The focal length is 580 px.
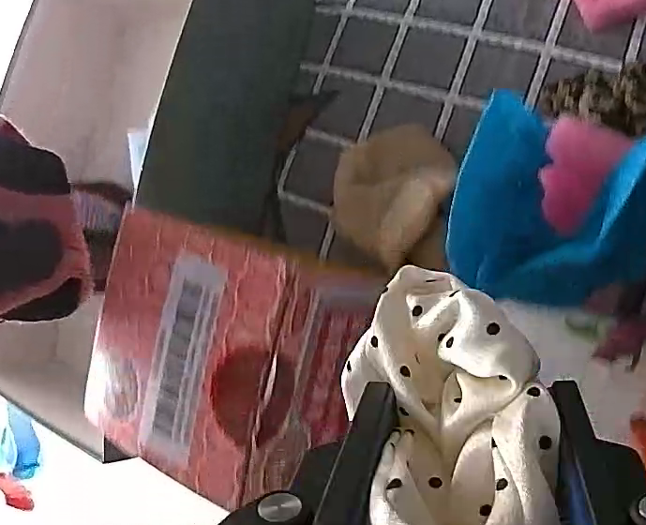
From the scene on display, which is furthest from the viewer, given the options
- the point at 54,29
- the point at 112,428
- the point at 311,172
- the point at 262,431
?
the point at 54,29

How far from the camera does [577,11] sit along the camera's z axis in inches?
10.11

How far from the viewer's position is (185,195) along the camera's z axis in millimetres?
282

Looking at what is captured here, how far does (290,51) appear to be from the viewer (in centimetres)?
33.1

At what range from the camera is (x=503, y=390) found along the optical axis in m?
0.100

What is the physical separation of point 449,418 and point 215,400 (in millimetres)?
79

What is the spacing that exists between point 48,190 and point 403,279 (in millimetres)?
125

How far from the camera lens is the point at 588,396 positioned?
181 mm

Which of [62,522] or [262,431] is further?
[62,522]

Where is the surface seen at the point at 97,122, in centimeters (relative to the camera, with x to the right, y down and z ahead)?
(-18.8, -10.9, 43.8)

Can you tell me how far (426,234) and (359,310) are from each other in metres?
0.070

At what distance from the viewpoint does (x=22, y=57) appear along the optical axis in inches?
14.47

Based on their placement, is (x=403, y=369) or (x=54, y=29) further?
(x=54, y=29)

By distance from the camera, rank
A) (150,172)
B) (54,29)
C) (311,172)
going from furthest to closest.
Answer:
1. (54,29)
2. (311,172)
3. (150,172)

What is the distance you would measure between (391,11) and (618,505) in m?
0.301

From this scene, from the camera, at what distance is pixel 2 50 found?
1.787 metres

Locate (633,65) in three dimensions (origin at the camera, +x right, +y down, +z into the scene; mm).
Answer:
(126, -84, 207)

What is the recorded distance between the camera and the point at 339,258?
31.3 cm

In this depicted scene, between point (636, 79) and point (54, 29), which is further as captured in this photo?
point (54, 29)

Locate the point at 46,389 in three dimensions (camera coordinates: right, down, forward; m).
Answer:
(-0.189, 0.082, 0.350)

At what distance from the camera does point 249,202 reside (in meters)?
0.329

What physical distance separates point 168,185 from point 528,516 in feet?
0.758

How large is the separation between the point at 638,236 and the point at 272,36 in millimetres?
239
